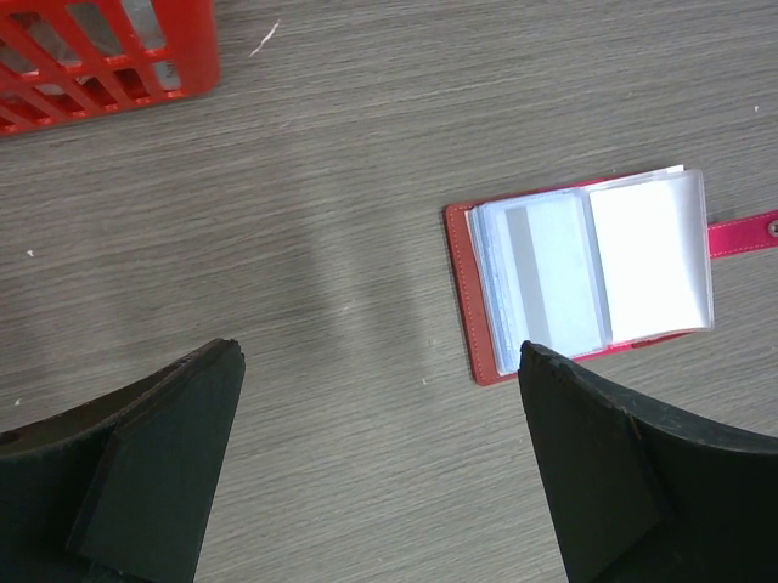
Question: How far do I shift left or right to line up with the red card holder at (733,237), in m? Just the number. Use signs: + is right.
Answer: +0.218

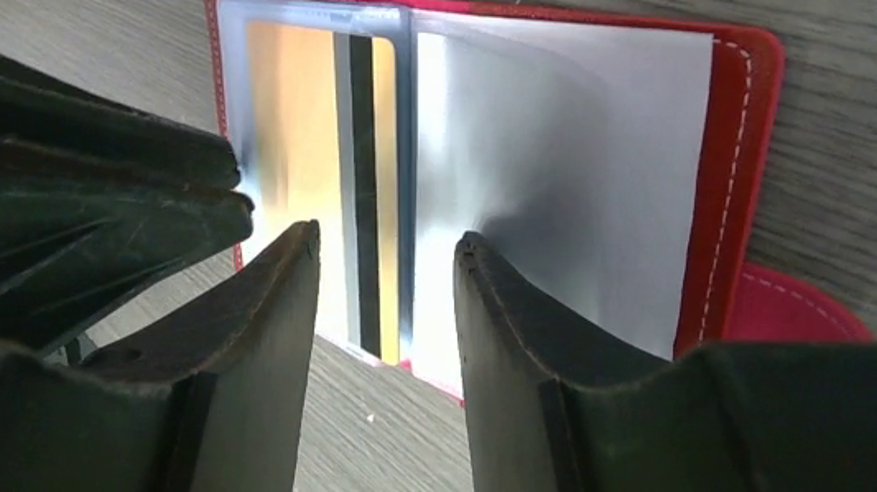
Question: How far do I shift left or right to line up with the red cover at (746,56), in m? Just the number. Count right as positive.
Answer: +0.059

